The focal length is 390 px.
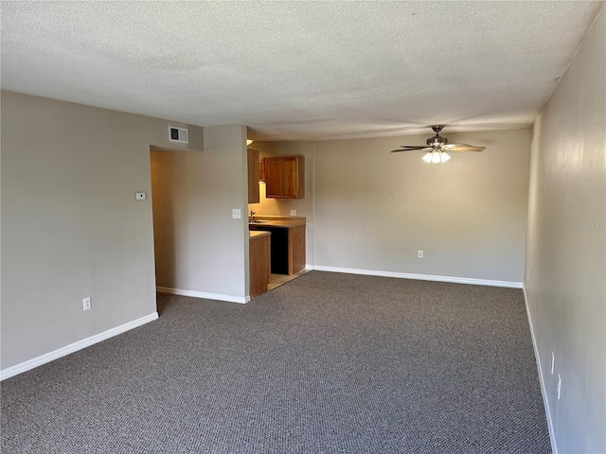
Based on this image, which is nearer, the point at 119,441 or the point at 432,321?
the point at 119,441

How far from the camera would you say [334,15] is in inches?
65.6

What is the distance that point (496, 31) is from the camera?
1849mm

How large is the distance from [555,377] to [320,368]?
163cm

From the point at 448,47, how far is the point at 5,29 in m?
2.18

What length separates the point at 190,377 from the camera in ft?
9.95

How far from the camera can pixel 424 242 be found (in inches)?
240

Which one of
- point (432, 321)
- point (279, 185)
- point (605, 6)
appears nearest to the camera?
point (605, 6)

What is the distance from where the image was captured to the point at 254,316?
4457 mm

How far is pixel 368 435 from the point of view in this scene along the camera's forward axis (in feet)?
7.62

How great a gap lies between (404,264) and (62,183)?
483 centimetres

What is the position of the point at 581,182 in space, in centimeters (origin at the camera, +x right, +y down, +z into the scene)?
(131, -21, 182)

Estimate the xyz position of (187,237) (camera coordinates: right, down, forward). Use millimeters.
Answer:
(-1541, 145, 5164)

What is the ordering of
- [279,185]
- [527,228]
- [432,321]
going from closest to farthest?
[432,321] → [527,228] → [279,185]

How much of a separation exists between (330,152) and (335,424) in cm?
489

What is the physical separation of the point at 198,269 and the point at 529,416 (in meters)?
3.95

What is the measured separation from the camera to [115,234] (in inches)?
154

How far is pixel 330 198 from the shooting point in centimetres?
671

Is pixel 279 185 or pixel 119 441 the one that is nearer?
pixel 119 441

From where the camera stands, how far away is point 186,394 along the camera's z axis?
2779 mm

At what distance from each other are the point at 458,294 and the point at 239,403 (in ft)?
12.1

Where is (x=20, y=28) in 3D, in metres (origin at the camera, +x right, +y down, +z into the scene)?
(-1.31, -0.92, 1.81)
